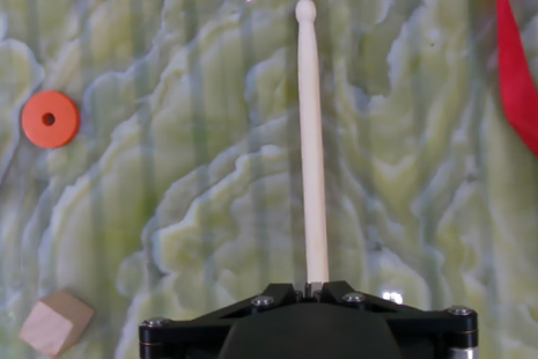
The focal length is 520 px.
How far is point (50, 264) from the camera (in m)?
0.391
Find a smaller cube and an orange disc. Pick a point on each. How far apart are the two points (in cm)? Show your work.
Smaller cube: at (59, 317), depth ≈ 35.6 cm
Orange disc: at (51, 117), depth ≈ 39.0 cm
Difference across the image ≈ 14.0 cm
Depth difference = 39.0 - 35.6 = 3.4 cm
Straight-line distance = sqrt(difference across the image^2 + depth difference^2) = sqrt(14.0^2 + 3.4^2) = 14.4 cm
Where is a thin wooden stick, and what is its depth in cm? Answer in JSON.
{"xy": [309, 77], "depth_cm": 36.7}
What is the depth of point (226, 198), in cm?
38.3
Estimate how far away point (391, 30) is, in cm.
37.6
